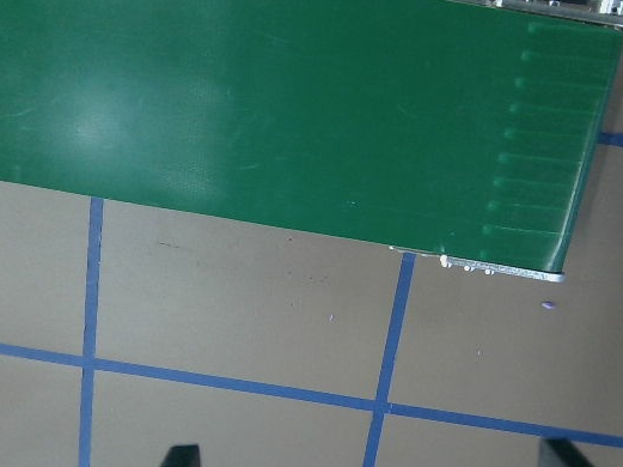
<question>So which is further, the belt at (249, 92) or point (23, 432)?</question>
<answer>Point (23, 432)</answer>
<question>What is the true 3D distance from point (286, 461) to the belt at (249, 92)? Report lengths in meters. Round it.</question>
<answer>0.32 m</answer>
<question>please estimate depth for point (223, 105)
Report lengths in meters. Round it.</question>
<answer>0.34 m</answer>
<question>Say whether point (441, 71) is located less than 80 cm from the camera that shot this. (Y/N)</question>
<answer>Y</answer>
